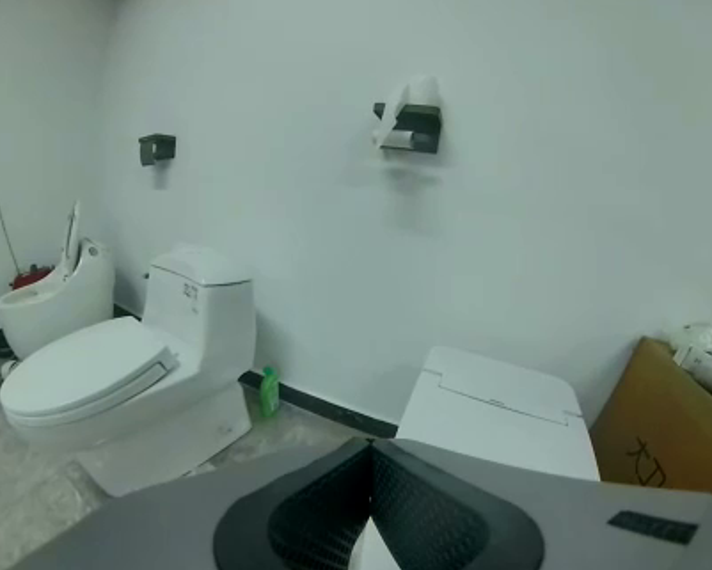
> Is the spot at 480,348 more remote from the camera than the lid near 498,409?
Yes
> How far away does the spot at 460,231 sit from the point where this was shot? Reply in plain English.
The depth is 72.5 cm.
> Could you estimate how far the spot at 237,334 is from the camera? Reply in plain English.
Its depth is about 76.5 cm.
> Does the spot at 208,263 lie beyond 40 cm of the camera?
Yes
